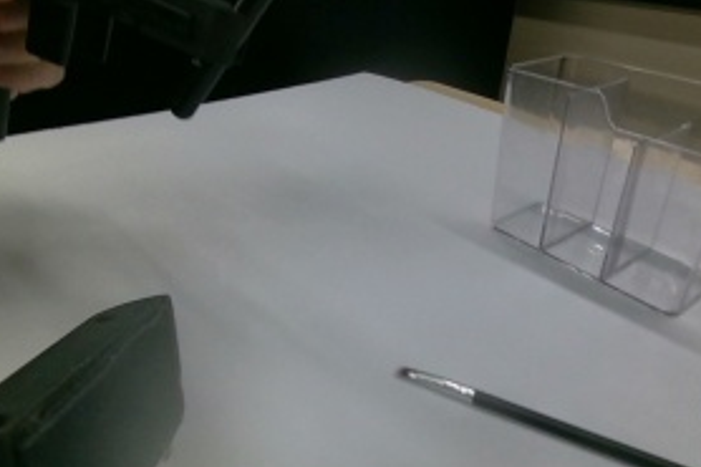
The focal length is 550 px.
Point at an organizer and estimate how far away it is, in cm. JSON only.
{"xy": [634, 145], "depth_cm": 25.9}
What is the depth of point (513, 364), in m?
0.249
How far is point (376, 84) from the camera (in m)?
0.637
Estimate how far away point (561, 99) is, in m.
0.282
